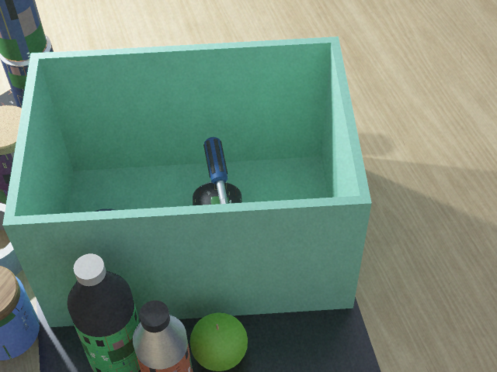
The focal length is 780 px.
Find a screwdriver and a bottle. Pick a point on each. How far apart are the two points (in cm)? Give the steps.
Screwdriver: pixel (217, 166), depth ≈ 100.5 cm
Bottle: pixel (103, 316), depth ≈ 80.3 cm
Gap in the image plane ≈ 19.3 cm
Depth gap = 100.5 − 80.3 = 20.2 cm
Total distance = √(gap in the image plane² + depth gap²) = √(19.3² + 20.2²) = 27.9 cm
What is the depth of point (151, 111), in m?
1.040
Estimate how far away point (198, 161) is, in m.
1.126
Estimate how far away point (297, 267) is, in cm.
89.9
